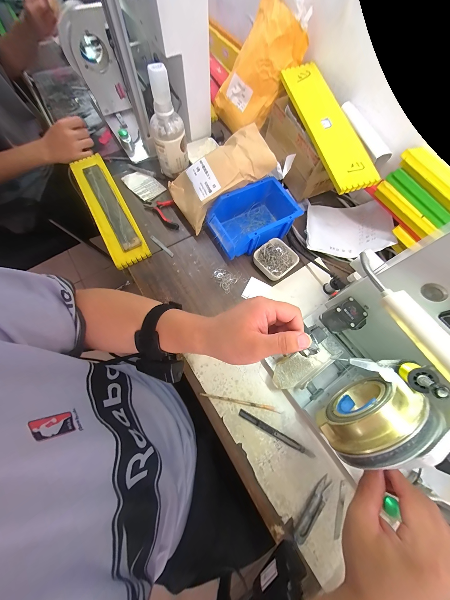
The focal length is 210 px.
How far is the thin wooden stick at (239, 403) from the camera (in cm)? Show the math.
Opposite edges: (199, 393), (276, 410)
Physical size ≈ 14.6 cm
Size in pixels = √((276 − 199)² + (410 − 393)²) = 79 px
Distance from the camera = focal length × physical size / size in pixels = 210 × 14.6 / 79 = 38.8 cm
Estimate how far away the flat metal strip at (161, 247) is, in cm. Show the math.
Opposite edges: (150, 236), (173, 256)
Physical size ≈ 7.3 cm
Size in pixels = √((173 − 150)² + (256 − 236)²) = 30 px
Distance from the camera = focal length × physical size / size in pixels = 210 × 7.3 / 30 = 51.1 cm
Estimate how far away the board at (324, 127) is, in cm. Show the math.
Opposite edges: (298, 65), (361, 189)
Physical size ≈ 29.3 cm
Size in pixels = √((361 − 298)² + (189 − 65)²) = 139 px
Distance from the camera = focal length × physical size / size in pixels = 210 × 29.3 / 139 = 44.3 cm
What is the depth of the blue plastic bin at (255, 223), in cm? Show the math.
Opposite edges: (213, 236), (292, 196)
Physical size ≈ 20.2 cm
Size in pixels = √((292 − 213)² + (236 − 196)²) = 89 px
Distance from the camera = focal length × physical size / size in pixels = 210 × 20.2 / 89 = 47.7 cm
